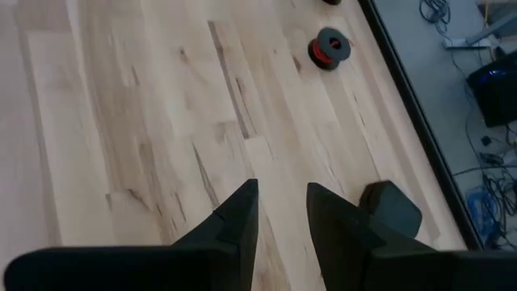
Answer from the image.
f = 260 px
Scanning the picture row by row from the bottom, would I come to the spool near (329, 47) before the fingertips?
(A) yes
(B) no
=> B
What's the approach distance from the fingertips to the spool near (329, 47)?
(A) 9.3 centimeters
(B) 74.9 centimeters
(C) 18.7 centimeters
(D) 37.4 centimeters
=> D
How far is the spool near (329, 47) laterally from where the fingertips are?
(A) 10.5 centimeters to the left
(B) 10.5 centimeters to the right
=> B
